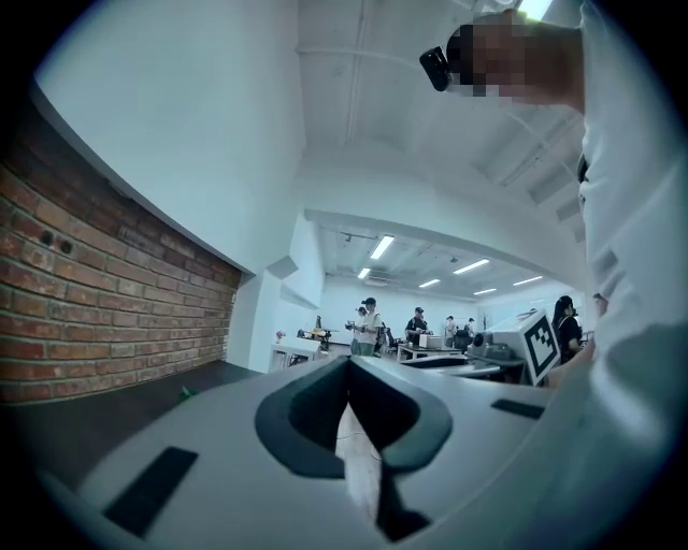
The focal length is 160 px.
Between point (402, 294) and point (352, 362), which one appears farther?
point (402, 294)

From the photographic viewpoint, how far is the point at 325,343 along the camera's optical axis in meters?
4.44

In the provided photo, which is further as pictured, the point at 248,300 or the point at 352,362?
the point at 248,300

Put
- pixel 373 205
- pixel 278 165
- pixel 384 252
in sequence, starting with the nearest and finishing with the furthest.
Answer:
pixel 278 165
pixel 373 205
pixel 384 252

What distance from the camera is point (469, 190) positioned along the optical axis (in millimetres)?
1701

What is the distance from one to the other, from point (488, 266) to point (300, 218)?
498.7cm

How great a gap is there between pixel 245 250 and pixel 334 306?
414.7 centimetres

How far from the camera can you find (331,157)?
5.327 ft

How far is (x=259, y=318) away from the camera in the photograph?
1.14 metres

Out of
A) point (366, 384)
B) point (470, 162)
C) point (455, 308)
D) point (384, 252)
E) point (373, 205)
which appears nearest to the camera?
point (366, 384)

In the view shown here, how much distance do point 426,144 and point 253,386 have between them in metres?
2.53

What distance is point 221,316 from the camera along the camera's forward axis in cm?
93.7

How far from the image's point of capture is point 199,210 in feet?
1.69

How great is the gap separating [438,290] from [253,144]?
18.564ft

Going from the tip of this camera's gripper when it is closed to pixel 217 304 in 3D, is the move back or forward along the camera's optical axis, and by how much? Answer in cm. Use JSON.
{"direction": "forward", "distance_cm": 77.7}

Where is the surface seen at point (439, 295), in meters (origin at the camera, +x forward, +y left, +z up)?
(4.737, -3.034, -0.632)

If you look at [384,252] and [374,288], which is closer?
[384,252]

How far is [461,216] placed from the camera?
157.6 centimetres

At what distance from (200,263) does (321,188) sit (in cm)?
126.4

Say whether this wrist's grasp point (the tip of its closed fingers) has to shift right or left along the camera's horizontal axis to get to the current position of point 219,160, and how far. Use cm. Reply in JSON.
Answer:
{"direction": "left", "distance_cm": 57.4}

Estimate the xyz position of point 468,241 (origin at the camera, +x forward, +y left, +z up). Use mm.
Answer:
(1515, -1367, 388)

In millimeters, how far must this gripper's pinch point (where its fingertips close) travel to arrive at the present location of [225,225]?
912

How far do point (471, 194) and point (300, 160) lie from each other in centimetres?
218.9

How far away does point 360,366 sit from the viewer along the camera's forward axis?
3.58 inches

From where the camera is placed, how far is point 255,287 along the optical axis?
1.12m

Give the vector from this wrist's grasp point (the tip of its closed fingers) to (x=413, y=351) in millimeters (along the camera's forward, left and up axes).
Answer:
(2609, -1275, -1353)

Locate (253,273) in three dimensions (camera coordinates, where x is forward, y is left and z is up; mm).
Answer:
(1097, 665, 21)
